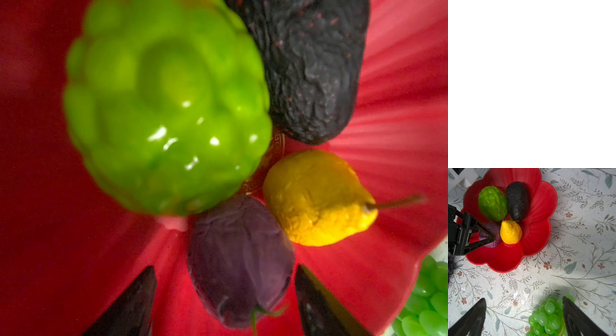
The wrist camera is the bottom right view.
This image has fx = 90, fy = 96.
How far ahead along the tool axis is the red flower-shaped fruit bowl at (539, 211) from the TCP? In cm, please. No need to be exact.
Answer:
Approx. 19 cm.
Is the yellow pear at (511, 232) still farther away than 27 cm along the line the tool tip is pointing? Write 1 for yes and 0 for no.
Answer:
0
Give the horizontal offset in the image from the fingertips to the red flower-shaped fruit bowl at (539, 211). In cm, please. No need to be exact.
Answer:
Right: 4 cm.
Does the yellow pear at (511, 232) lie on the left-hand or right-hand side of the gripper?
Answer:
Left.
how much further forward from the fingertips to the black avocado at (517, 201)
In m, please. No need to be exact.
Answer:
Approx. 0.17 m.
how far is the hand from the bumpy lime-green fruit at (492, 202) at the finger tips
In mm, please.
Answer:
Approx. 204 mm.
